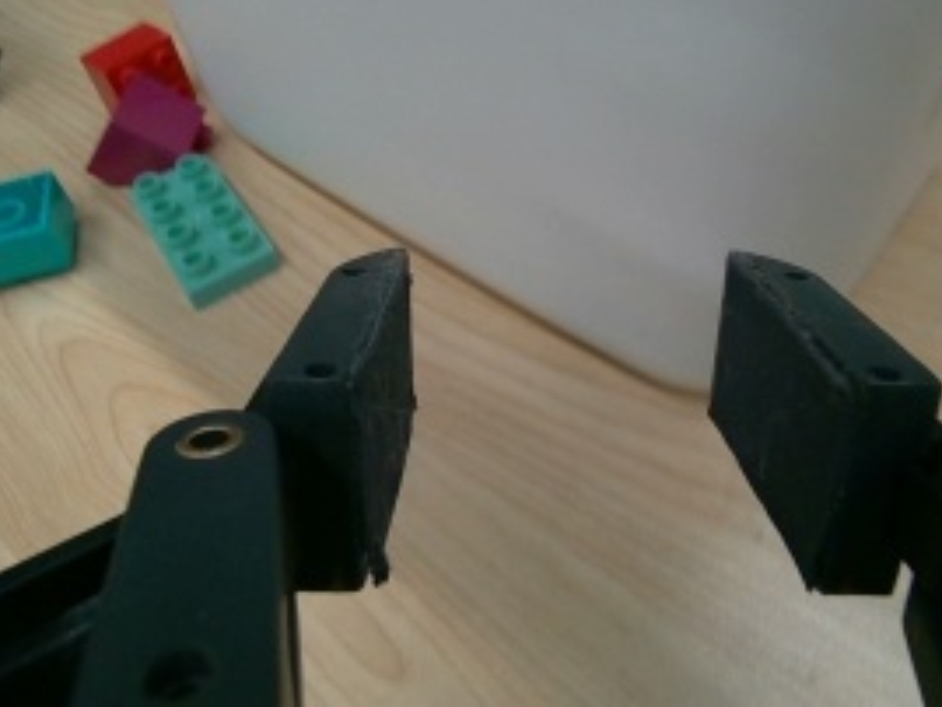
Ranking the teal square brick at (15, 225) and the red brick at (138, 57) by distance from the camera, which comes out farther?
the red brick
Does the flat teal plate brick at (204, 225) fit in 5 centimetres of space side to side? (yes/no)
yes
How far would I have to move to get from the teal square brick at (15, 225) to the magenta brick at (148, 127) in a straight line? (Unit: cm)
5.7 centimetres
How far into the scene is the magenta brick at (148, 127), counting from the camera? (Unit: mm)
280 millimetres
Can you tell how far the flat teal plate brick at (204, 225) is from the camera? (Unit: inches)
10.4 inches
